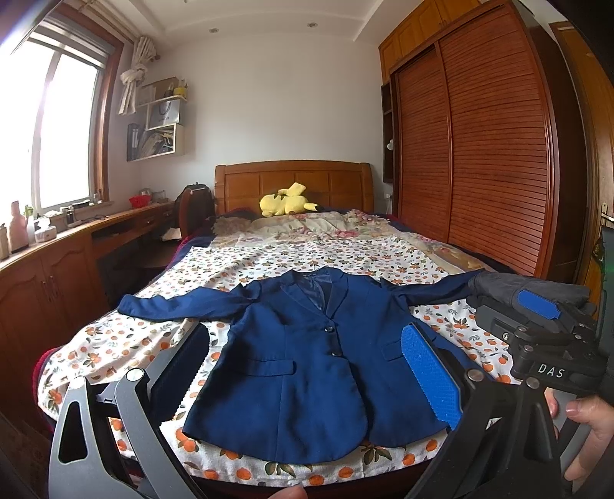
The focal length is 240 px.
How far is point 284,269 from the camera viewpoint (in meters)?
0.968

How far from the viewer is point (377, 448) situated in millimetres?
243

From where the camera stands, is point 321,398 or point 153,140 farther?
point 153,140

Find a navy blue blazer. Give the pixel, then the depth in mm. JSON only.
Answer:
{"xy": [303, 345], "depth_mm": 492}

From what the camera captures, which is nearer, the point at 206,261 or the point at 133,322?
the point at 133,322

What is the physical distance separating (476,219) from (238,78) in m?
2.363

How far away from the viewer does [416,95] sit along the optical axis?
1315 millimetres

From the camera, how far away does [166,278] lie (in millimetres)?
893

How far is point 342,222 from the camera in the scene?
1.782 metres

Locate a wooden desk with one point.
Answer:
(57,260)

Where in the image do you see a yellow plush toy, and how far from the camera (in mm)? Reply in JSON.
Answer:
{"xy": [286, 201], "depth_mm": 1933}

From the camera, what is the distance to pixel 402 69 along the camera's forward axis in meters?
1.360

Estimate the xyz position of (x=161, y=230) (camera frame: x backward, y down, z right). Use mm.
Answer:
(-1750, -241, -1240)

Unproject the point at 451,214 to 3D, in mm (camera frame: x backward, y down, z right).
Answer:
(-1190, -259, 862)

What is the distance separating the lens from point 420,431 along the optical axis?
245mm

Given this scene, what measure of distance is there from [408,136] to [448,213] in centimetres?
80.1

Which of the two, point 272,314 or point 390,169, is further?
point 390,169

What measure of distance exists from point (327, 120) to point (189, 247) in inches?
68.46

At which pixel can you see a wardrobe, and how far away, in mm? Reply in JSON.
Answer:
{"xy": [479, 153], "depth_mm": 866}

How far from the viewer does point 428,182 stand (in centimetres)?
141.3

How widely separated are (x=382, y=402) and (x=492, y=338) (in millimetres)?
362
